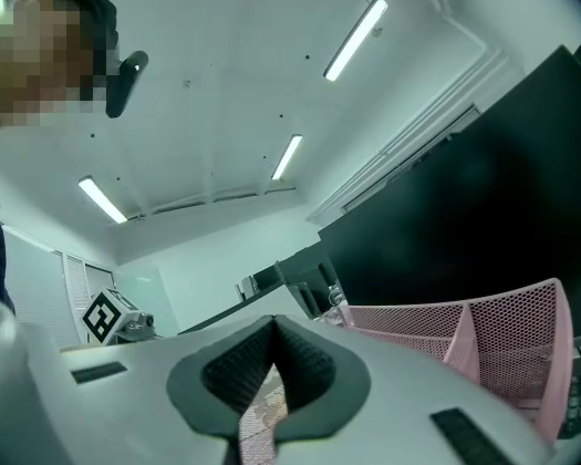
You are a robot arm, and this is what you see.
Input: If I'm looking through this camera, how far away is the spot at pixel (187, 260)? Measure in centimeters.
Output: Depth: 308.5 centimeters.
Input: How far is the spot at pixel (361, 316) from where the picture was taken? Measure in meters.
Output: Maybe 0.258 meters.
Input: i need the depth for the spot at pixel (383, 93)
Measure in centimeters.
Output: Roughly 213.6 centimeters from the viewpoint.
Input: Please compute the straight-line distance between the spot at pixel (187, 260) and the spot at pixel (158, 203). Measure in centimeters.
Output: Around 141.5 centimeters, point to point.
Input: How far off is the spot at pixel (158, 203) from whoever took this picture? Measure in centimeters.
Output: That's 296.1 centimeters.
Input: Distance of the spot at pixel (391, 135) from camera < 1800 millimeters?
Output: no
